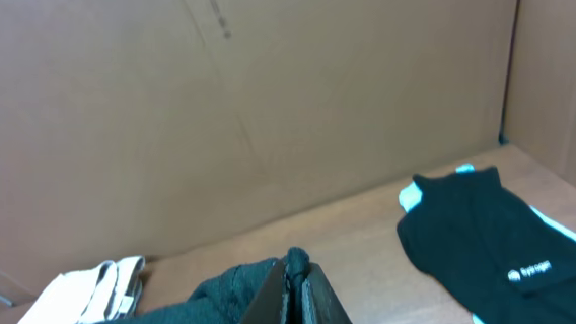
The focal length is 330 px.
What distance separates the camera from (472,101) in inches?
32.54

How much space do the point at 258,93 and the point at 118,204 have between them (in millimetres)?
468

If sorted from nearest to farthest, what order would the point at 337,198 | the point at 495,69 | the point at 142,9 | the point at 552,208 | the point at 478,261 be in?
1. the point at 142,9
2. the point at 478,261
3. the point at 552,208
4. the point at 495,69
5. the point at 337,198

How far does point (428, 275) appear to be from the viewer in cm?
67.9

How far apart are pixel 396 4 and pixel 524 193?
1.743ft

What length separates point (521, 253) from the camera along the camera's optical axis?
634 millimetres

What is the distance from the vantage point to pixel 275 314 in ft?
0.207

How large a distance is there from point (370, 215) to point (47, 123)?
77.6 centimetres

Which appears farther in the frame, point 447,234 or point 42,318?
point 42,318

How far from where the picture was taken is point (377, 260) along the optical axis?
2.452 ft

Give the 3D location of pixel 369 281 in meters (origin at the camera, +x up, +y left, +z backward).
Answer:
(-0.260, -0.178, -0.712)

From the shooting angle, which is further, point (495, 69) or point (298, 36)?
point (495, 69)

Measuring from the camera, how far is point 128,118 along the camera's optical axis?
71.4cm

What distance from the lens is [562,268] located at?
584mm

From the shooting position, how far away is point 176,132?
0.751 m

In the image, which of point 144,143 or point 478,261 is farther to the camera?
point 144,143

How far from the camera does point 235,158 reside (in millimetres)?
818

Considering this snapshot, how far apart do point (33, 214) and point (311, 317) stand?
1.013 m

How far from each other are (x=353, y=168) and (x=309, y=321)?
33.55 inches

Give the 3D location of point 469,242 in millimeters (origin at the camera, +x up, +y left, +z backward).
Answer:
(-171, -387, -691)

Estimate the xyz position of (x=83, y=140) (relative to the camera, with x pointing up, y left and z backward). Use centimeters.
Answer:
(4.7, 45.0, -73.1)

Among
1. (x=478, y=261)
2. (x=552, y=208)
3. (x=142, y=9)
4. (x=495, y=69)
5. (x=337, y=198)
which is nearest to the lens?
(x=142, y=9)

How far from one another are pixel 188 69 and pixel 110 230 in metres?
0.518
